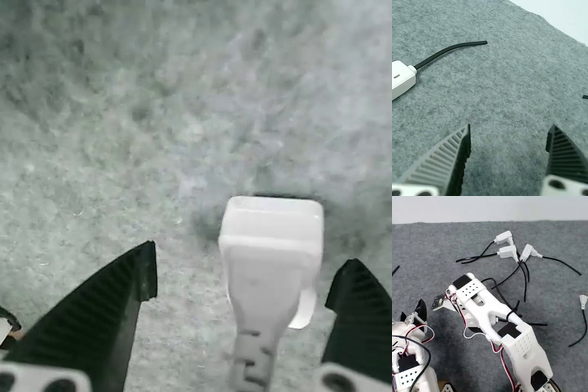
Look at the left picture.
Query: How far is pixel (125,289) away from the white plug at (273,246) (centimetres)? Answer in a sentence.
Result: It comes to 4.3 centimeters.
Query: What is the true 3D distance from pixel (144,135) to pixel (285,75) (centimetres)? Tell me briefly.
Result: Around 4.6 centimeters.
Query: camera to the white plug at (273,246) longer than camera to pixel (183,195)? Write 1 for yes and 0 for no.
Result: 0
Query: what is distance of pixel (304,359) to the camera
Measure in centimetres. Answer in a sentence.
Result: The camera is 17.5 centimeters from pixel (304,359).
